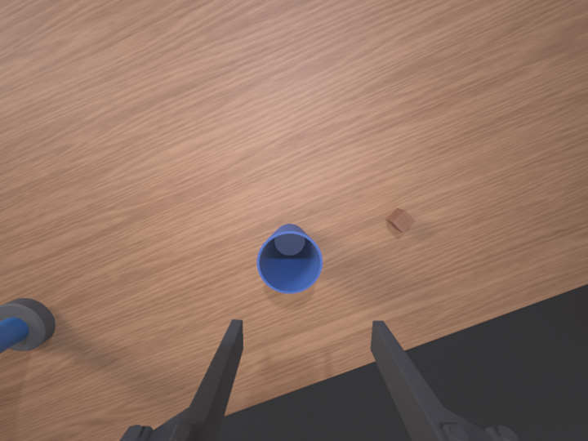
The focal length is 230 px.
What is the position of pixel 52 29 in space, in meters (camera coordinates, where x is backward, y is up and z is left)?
(-0.317, 0.267, 0.338)

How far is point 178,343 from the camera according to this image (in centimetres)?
41.0

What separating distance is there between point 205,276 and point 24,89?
0.38 m

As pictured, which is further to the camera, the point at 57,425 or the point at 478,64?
the point at 57,425

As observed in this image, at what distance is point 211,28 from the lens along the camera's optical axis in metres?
0.32

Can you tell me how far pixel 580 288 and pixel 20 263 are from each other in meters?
2.13

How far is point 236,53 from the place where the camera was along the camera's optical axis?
0.33 m

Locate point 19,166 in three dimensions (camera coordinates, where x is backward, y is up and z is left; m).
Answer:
(-0.349, 0.084, 0.424)

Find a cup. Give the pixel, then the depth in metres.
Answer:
(289, 260), 0.363 metres

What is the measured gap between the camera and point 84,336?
40.4cm

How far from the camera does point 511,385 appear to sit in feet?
4.21

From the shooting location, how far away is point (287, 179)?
1.183 ft

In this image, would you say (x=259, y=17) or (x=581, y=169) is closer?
(x=259, y=17)

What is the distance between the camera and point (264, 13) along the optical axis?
31.9cm

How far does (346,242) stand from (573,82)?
1.367ft

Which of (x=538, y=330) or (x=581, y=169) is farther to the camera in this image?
(x=538, y=330)

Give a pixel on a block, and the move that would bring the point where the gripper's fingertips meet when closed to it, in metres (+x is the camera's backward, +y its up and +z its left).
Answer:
[400, 220], offset (-0.218, 0.067, -0.157)

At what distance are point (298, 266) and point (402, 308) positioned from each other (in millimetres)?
218

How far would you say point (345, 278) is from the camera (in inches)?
15.47
